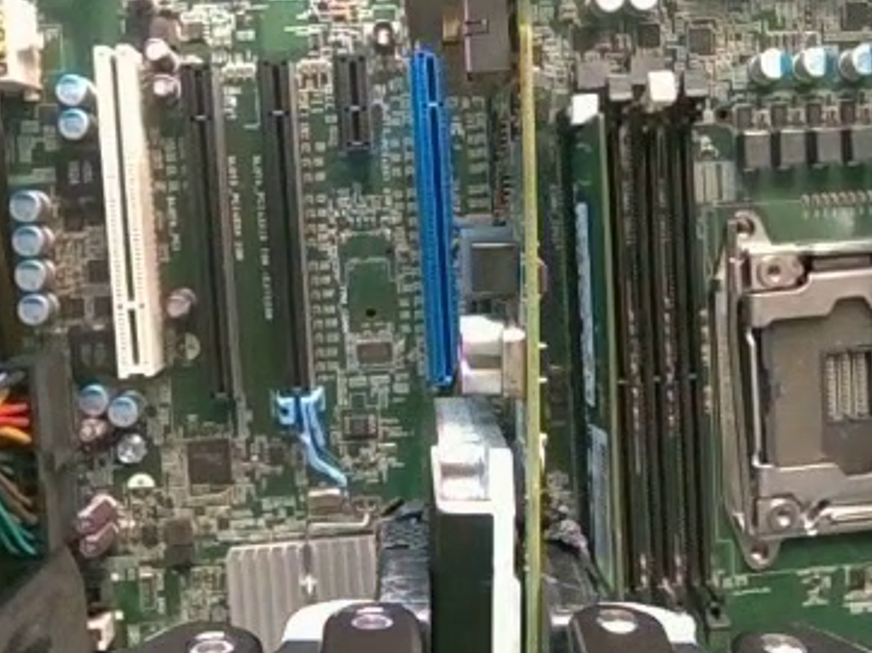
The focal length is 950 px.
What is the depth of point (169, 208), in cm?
25.9
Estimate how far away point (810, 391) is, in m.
0.27
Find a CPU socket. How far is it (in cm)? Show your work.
Location: (844, 336)
Edges: (838, 241), (853, 530)
Size in the image = √((853 - 838)² + (530 - 241)²) = 289 px
Physical size ≈ 8.3 cm
Distance = focal length · physical size / size in the image = 950 · 8.3 / 289 = 27.3 cm
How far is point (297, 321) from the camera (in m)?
0.26
